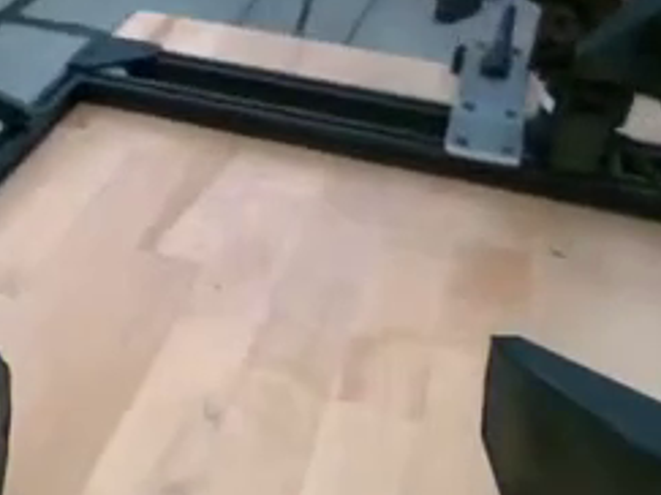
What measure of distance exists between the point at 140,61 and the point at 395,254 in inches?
10.81

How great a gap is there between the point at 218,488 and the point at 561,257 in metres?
0.284

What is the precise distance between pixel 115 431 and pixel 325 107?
33.5 centimetres

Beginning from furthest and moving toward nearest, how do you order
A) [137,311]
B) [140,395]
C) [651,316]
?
[651,316], [137,311], [140,395]

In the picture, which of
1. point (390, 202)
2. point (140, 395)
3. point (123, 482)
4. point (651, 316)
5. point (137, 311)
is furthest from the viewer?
point (390, 202)

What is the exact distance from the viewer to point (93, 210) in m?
0.560

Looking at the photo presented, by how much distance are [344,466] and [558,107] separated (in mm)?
312

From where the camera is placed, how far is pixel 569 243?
1.966 feet

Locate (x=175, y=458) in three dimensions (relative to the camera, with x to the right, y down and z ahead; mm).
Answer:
(-75, 101, 418)

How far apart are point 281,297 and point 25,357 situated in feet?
0.497

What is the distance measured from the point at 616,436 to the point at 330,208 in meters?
0.513

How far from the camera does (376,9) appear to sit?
114.91 inches

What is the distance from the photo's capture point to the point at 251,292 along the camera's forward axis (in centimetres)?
52.1

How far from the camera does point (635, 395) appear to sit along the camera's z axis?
95 mm

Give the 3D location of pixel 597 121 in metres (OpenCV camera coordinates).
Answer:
(0.170, -0.084, 0.617)

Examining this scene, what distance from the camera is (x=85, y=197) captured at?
572 millimetres

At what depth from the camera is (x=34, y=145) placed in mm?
604

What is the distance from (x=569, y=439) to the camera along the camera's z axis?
0.304 feet

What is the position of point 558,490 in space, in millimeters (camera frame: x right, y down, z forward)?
(22, 24, 95)

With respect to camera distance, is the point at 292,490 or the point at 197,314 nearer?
the point at 292,490

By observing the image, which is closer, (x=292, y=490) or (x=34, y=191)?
(x=292, y=490)

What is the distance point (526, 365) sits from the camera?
3.98 inches

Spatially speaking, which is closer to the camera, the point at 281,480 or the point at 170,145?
the point at 281,480
